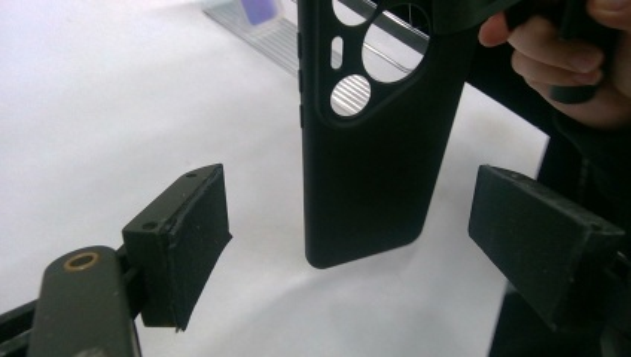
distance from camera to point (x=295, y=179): 10.4 in.
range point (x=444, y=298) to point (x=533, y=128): 13.2 in.
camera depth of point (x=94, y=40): 11.5 in.
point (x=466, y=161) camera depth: 13.9 in.
